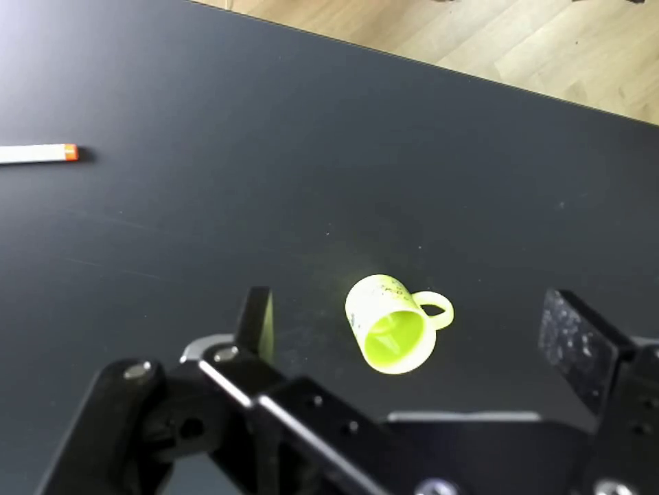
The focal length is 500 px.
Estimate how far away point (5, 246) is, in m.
0.556
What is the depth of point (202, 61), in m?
0.522
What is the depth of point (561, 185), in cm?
63.7
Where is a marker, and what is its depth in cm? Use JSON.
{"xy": [2, 156], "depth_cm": 51.3}
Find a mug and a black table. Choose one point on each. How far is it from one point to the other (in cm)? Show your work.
Mug: at (378, 299), depth ≈ 56.7 cm
Black table: at (203, 220), depth ≈ 58.2 cm
Difference across the image ≈ 22.0 cm
Depth difference = 58.2 − 56.7 = 1.5 cm
Distance = √(difference across the image² + depth difference²) = √(22.0² + 1.5²) = 22.1 cm
